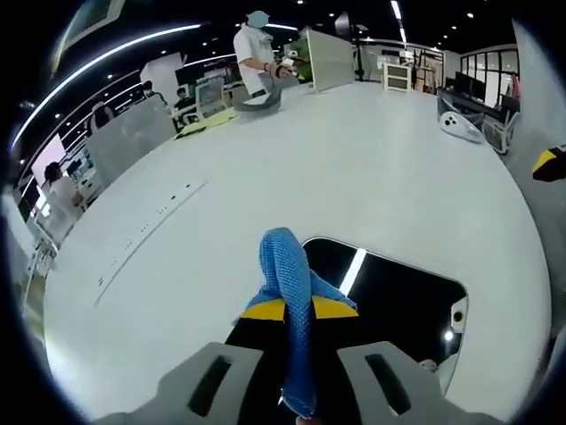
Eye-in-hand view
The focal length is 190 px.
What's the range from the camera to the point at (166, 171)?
It's 39.1 centimeters away.
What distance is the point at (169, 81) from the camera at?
Roughly 263.7 centimeters.
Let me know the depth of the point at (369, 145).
That's 29.2 centimeters.
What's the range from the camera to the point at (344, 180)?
The camera is 23.0 centimeters from the point at (344, 180).
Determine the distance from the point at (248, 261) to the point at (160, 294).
Around 10.6 centimeters, point to point.
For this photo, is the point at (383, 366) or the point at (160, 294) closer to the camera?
Should be the point at (383, 366).
